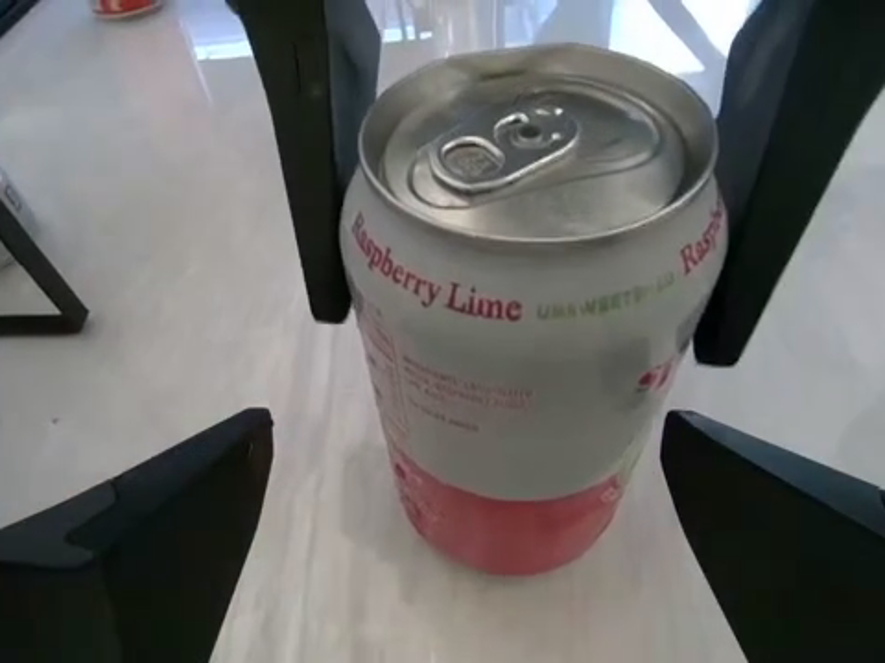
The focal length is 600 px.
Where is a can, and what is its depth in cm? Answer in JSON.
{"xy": [531, 236], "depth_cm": 9.0}
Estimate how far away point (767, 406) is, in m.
0.197
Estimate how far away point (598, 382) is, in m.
0.097
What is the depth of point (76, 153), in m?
0.342
